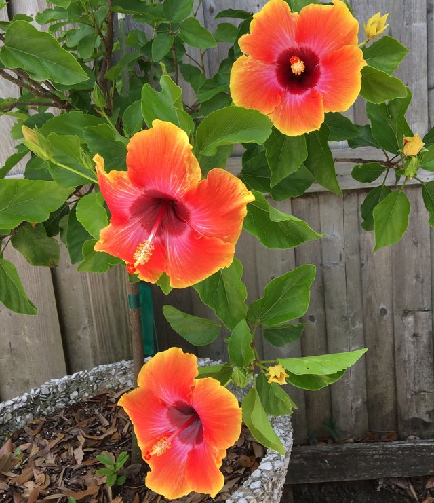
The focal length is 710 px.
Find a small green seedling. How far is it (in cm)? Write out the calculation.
Position in the image: (112, 468)
Edges: (110, 456), (117, 485)
Span in the image = sqrt((117 - 110)^2 + (485 - 456)^2) = 30 px
Real span ≈ 4.7 cm
Depth = focal length * real span / span in the image = 710 * 4.7 / 30 = 111.2 cm
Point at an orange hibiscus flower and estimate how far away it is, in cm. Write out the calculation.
Position in the image: (171, 210)
Edges: (130, 140), (209, 275)
Span in the image = sqrt((209 - 130)^2 + (275 - 140)^2) = 156 px
Real span ≈ 14.8 cm
Depth = focal length * real span / span in the image = 710 * 14.8 / 156 = 67.4 cm
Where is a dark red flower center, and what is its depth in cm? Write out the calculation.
Position in the image: (298, 70)
Edges: (298, 47), (298, 94)
Span in the image = 94 - 47 = 47 px
Real span ≈ 5.0 cm
Depth = focal length * real span / span in the image = 710 * 5.0 / 47 = 75.5 cm
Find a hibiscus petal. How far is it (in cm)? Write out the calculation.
Position in the image: (163, 160)
Edges: (139, 132), (186, 191)
Span in the image = sqrt((186 - 139)^2 + (191 - 132)^2) = 75 px
Real span ≈ 6.9 cm
Depth = focal length * real span / span in the image = 710 * 6.9 / 75 = 65.3 cm
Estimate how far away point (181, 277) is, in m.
0.693
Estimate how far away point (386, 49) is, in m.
0.830
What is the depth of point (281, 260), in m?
1.584
